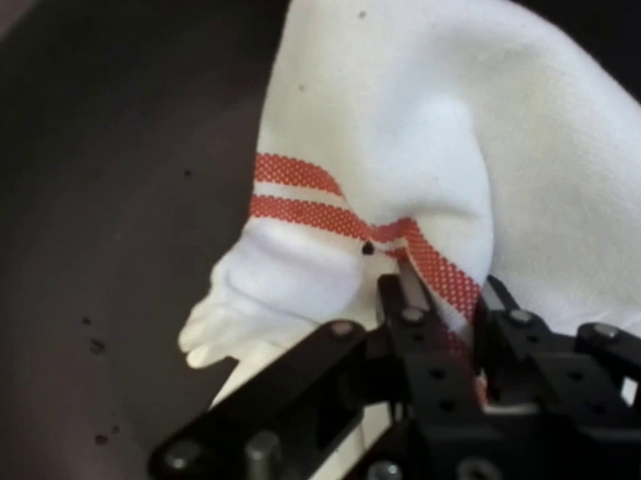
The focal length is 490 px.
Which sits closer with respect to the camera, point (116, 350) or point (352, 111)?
point (352, 111)

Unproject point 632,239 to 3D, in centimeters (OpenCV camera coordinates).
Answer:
(9.1, 0.0, 13.8)

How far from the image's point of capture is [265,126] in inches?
6.21

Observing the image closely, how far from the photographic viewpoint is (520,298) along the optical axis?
0.16 meters

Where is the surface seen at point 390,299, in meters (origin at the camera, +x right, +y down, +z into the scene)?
(0.020, 0.017, 0.142)

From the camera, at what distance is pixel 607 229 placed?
13.9 centimetres

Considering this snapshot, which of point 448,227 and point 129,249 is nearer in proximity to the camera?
point 448,227

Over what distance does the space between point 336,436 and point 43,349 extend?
0.11m

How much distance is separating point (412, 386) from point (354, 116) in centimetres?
7.9

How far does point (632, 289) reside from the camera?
146 mm

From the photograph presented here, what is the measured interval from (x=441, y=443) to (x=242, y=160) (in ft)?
0.40

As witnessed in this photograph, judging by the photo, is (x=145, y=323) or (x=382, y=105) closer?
(x=382, y=105)

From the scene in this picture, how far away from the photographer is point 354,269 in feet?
0.54

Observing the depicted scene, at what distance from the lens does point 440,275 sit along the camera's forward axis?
5.53 inches

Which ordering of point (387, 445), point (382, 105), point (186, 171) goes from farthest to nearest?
point (186, 171) > point (382, 105) > point (387, 445)

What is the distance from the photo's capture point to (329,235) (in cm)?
16.4

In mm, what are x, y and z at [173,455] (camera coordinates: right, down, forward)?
(-25, 36, 84)

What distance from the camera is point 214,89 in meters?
0.16

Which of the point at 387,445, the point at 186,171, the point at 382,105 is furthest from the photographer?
the point at 186,171

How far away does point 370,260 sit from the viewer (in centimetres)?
16.2

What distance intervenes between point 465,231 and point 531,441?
67mm

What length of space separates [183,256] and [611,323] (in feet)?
0.49

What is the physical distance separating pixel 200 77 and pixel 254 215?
0.05 m
